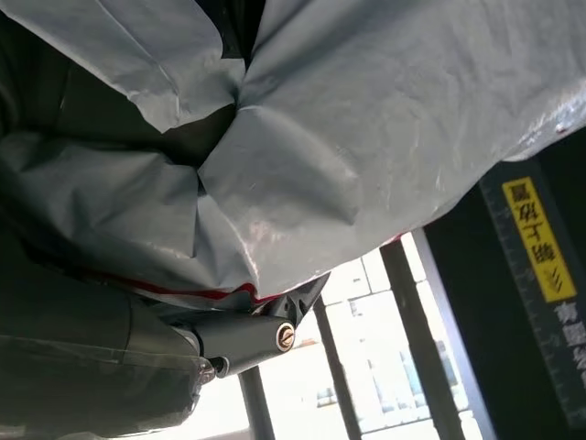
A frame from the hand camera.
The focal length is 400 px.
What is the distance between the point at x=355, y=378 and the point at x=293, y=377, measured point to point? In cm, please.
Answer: ~46.8 centimeters
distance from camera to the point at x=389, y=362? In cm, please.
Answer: ~303.9 centimeters
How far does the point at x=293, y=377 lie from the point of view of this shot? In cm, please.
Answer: ~301.0 centimeters
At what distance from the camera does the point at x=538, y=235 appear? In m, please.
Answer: ~0.337 meters
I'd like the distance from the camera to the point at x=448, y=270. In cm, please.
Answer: ~33.2 centimeters
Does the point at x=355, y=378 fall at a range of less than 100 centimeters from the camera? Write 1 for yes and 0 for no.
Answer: 0
